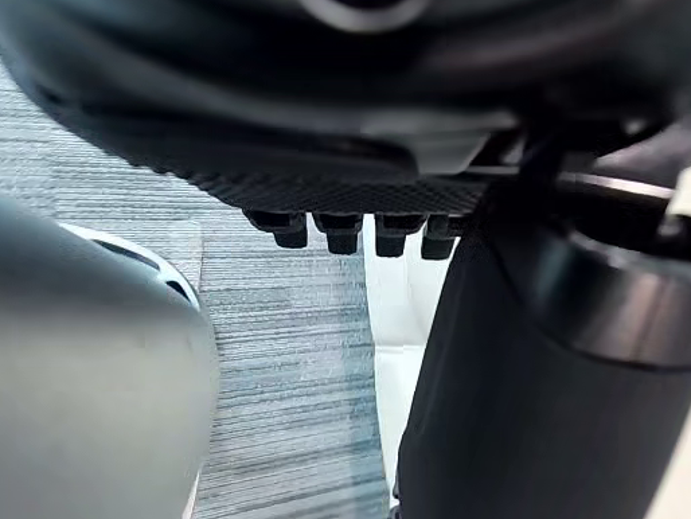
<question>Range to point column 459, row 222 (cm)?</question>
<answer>8.8 centimeters</answer>
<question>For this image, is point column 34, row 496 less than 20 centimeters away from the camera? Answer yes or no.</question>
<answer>yes</answer>
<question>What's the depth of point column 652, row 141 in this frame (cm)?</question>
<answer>4.7 centimeters</answer>
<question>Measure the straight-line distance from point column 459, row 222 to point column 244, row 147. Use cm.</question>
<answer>5.0 centimeters</answer>
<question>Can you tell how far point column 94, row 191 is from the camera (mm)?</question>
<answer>574 millimeters</answer>
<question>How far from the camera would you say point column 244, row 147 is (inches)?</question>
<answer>2.2 inches</answer>
